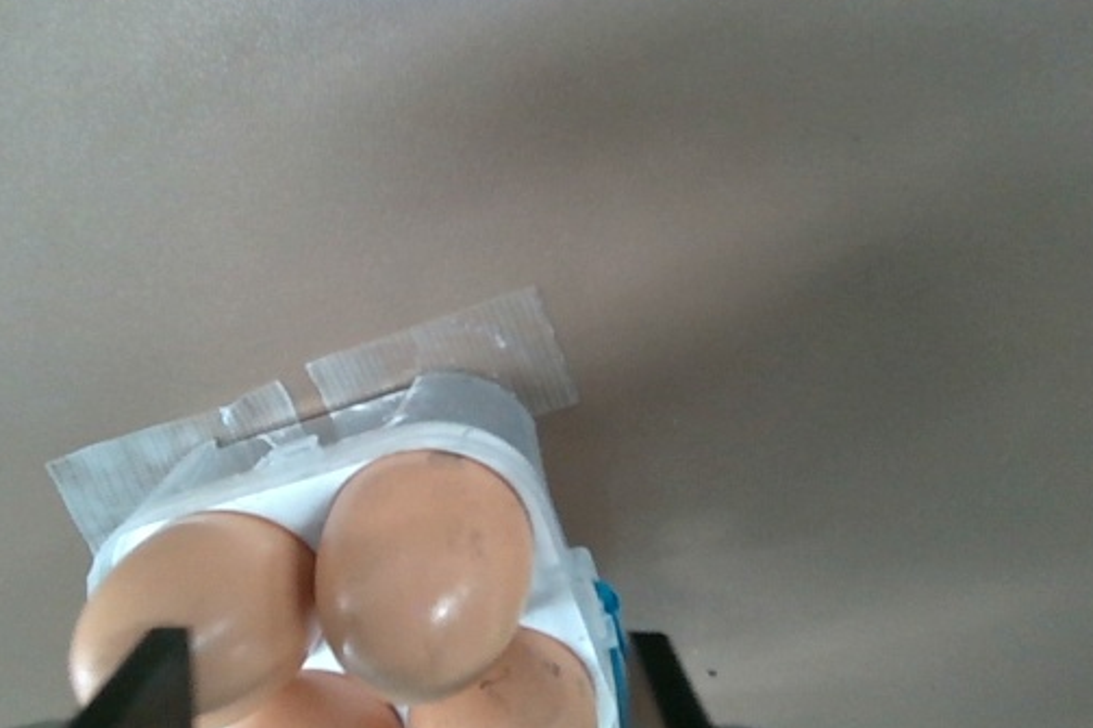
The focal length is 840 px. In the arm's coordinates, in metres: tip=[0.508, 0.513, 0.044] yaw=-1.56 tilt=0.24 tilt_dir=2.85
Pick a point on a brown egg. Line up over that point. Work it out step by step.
Brown egg: at (231, 576)
Spot straight below the gripper: (414, 659)
Gap right in the image ≈ -0.033 m
Gap up in the image ≈ 0.020 m
Image right, in the arm's axes = (cos(yaw), sin(yaw)) = (cos(-1.56), sin(-1.56)) = (0.011, -1.000)
Image up, in the arm's axes = (-sin(yaw), cos(yaw)) = (1.000, 0.011)
Move = gap right × image right + gap up × image up = -0.033 × (0.011, -1.000) + 0.020 × (1.000, 0.011) = (0.020, 0.033) m
Target = tip + move = (0.508, 0.513) + (0.020, 0.033) = (0.528, 0.546) m
Length of the move = √(0.020² + 0.033²) = 0.039 m
Lined up before the move (within 0.02 m)? 0.039 ≥ 0.02, so no
